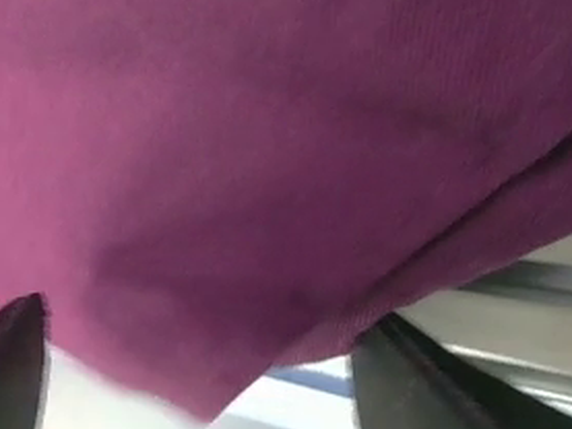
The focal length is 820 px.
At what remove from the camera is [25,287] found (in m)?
0.19

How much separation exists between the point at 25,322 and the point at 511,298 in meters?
0.08

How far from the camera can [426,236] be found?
0.11 m

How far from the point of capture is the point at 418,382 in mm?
109

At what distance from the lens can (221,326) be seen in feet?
0.52

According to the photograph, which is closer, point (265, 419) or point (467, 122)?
point (467, 122)

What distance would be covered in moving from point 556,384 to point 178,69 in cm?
8.4

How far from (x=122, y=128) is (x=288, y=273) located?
0.04 meters

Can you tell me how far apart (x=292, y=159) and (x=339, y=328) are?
0.03 meters

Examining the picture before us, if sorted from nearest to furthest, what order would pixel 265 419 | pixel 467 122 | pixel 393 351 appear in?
pixel 467 122 → pixel 393 351 → pixel 265 419

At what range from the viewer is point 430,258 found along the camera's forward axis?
116 mm

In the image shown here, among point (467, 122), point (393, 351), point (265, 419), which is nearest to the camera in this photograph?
point (467, 122)

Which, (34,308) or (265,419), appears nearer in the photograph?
(34,308)

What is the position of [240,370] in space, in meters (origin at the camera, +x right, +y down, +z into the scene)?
(-0.009, 0.031, 0.162)

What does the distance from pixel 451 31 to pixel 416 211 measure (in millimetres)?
27

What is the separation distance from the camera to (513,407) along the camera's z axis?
9.6 cm

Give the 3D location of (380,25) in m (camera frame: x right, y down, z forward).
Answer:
(0.011, -0.022, 0.098)

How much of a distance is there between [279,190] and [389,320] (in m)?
0.03

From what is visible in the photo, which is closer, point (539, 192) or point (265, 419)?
point (539, 192)

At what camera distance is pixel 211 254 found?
14.8cm

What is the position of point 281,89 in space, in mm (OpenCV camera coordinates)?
(-1, -18, 115)

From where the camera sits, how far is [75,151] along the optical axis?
15.0 centimetres

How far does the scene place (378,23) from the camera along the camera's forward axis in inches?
3.86
